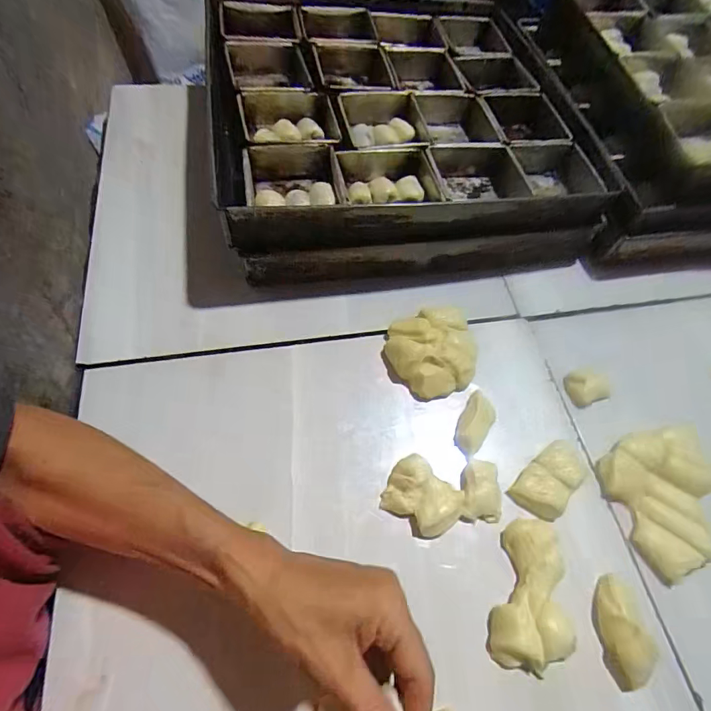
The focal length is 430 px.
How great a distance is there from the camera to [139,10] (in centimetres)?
164.5

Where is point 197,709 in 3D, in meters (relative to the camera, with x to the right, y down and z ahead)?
(-0.118, 0.267, 0.325)

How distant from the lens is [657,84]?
1.961 ft

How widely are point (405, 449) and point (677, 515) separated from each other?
10.52 inches

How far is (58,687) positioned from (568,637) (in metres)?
0.393

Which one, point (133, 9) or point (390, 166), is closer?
point (390, 166)

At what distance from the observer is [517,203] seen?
1.527 ft

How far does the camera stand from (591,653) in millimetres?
353

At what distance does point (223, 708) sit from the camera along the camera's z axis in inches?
12.81

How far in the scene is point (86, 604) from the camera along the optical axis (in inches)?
13.61

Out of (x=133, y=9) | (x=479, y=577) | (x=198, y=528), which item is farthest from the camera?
(x=133, y=9)

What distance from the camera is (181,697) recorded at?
328 mm

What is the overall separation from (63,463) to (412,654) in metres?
0.247

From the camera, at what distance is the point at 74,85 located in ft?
4.464

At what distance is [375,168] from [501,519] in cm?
41.5

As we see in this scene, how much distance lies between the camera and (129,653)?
336mm

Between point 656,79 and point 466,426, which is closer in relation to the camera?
point 466,426

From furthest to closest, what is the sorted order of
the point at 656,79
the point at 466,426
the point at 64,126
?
1. the point at 64,126
2. the point at 656,79
3. the point at 466,426

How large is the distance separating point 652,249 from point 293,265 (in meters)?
0.466

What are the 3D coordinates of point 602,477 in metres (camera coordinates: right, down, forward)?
(0.249, 0.122, 0.423)

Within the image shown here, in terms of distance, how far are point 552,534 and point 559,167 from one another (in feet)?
1.514

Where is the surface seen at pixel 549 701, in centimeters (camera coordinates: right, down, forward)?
(16.1, 28.6, 34.8)

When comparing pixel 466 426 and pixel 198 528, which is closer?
pixel 198 528
